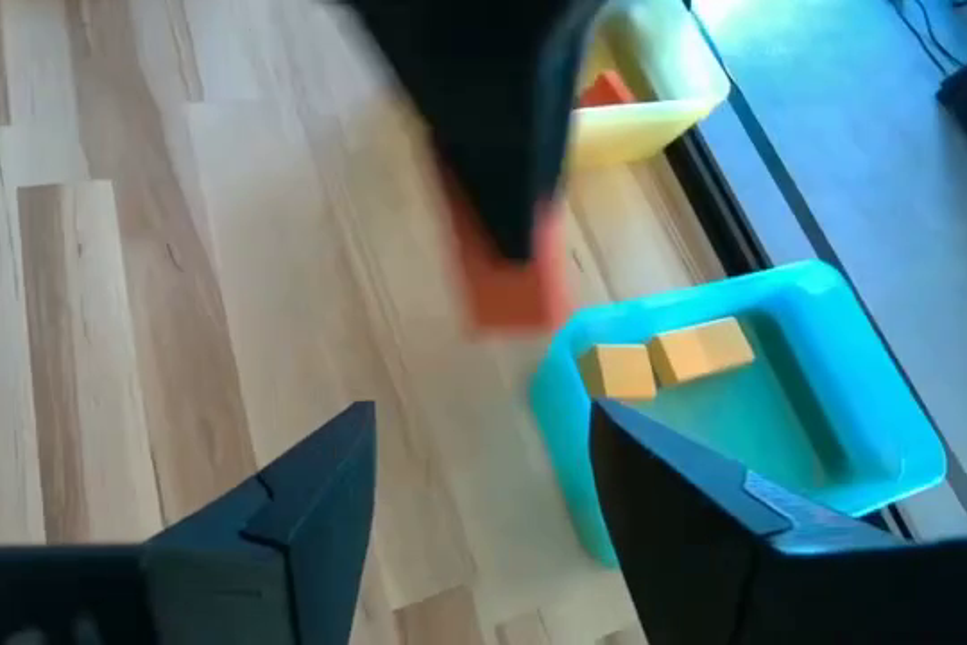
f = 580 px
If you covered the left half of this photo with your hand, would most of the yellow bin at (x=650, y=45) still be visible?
Yes

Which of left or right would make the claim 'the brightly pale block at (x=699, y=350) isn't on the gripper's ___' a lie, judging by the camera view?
Right

